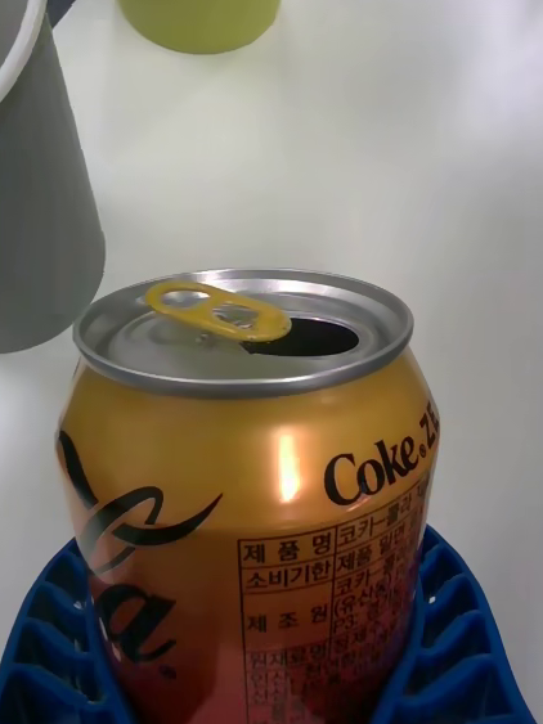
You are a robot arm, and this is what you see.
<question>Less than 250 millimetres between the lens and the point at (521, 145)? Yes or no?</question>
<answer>no</answer>
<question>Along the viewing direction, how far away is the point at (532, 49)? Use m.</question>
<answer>0.51 metres</answer>
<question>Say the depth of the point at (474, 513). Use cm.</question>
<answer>39 centimetres</answer>
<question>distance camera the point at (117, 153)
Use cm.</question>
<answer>43 centimetres</answer>
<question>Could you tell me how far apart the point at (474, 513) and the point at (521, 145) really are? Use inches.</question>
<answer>14 inches</answer>
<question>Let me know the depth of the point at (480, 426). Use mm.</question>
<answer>409 millimetres</answer>
